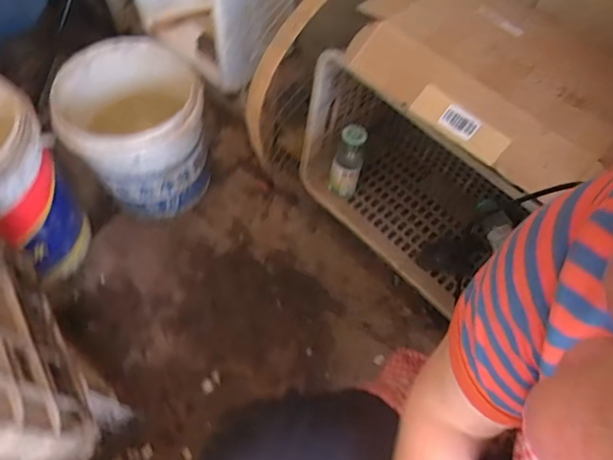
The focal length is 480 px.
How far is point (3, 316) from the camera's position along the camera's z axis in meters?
0.565

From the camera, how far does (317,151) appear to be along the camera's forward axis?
102.8 cm

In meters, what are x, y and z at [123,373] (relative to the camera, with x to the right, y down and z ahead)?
(-0.361, 0.284, 0.968)

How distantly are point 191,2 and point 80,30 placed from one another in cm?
29.9

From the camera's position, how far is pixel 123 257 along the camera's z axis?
1.121 metres

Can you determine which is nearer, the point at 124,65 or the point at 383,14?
the point at 383,14

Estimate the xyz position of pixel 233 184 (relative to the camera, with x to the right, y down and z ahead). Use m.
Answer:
(-0.176, -0.109, 1.178)

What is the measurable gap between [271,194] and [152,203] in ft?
0.916

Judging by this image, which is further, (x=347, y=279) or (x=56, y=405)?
(x=347, y=279)

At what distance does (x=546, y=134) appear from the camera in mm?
636

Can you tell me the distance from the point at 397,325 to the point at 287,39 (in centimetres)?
60.7

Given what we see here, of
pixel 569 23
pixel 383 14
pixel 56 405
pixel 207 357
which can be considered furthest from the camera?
pixel 207 357

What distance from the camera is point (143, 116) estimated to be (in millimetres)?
1048

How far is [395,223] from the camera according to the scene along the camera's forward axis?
1.044 meters

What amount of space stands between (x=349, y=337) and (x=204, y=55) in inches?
31.15

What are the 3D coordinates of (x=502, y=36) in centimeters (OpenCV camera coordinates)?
(29.9, -29.4, 72.8)

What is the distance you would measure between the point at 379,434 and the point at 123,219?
85.4cm

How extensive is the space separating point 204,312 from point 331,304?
10.63 inches

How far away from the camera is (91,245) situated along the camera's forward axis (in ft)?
3.671

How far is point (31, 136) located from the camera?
0.840m

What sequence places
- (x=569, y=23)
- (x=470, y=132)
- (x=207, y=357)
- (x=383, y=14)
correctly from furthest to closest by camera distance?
(x=207, y=357) → (x=383, y=14) → (x=569, y=23) → (x=470, y=132)

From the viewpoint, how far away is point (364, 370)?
986 mm

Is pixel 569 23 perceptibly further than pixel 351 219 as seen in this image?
No
